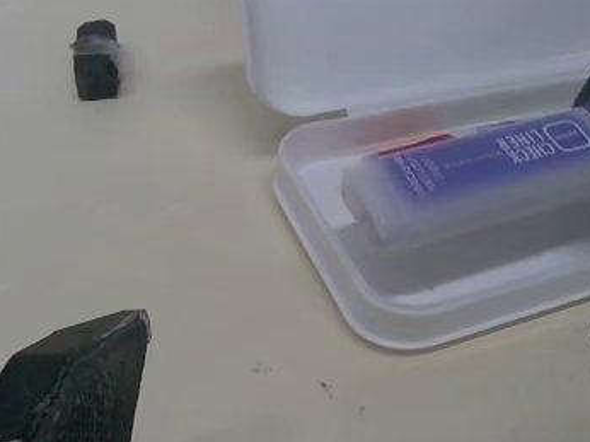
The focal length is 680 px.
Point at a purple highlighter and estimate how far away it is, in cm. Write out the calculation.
Position in the image: (500, 173)
Endpoints: (512, 121), (537, 213)
Size in the image = √((537 − 512)² + (213 − 121)²) = 95 px
True size ≈ 2.8 cm
Distance from the camera = focal length × true size / size in the image = 680 × 2.8 / 95 = 20.0 cm
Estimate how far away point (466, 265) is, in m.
0.213
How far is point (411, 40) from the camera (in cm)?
24.3
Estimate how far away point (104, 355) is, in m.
0.083
